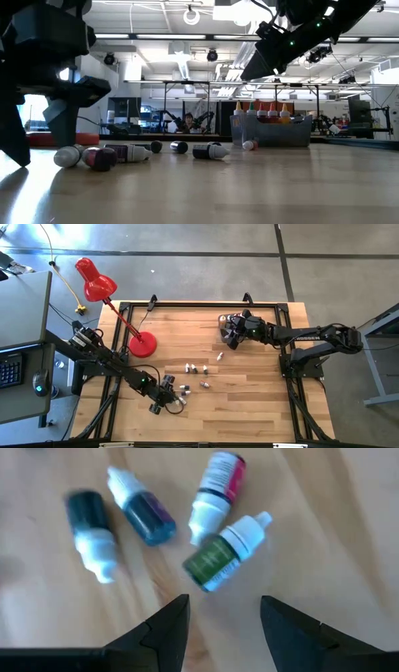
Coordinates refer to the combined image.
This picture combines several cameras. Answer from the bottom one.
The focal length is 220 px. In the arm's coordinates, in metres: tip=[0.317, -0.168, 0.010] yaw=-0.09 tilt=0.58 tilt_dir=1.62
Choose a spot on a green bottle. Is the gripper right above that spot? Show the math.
Green bottle: at (223, 550)
Where the gripper would land: (228, 606)
Error right in the image ≈ -0.001 m
Error up in the image ≈ 0.025 m
Image right, in the arm's axes = (cos(yaw), sin(yaw)) = (cos(-0.09), sin(-0.09)) = (0.996, -0.090)
Image up, in the arm's axes = (-sin(yaw), cos(yaw)) = (0.090, 0.996)
Move = error right * image right + error up * image up = -0.001 * (0.996, -0.090) + 0.025 * (0.090, 0.996) = (0.001, 0.025) m
Target = tip + move = (0.317, -0.168) + (0.001, 0.025) = (0.318, -0.143) m
Distance to move = sqrt(0.001^2 + 0.025^2) = 0.025 m
Lined up (within 0.02 m)? 0.025 >= 0.02, so no
